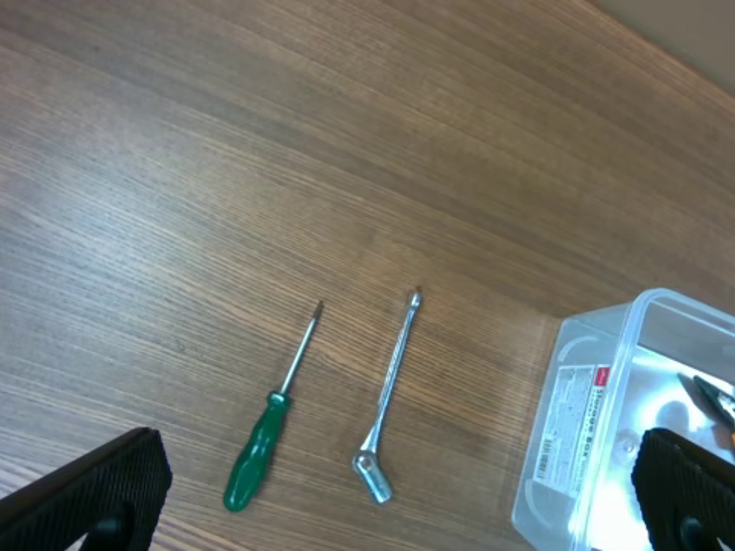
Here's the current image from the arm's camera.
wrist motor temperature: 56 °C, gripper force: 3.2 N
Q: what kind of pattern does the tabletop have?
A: streaky brown wood grain
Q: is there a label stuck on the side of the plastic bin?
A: yes, there's a mostly white label on its side.
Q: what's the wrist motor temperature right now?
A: 56 °C
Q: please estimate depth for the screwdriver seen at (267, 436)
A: 32 cm
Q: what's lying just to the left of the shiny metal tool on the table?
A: a screwdriver with a green handle is lying to the left of it.
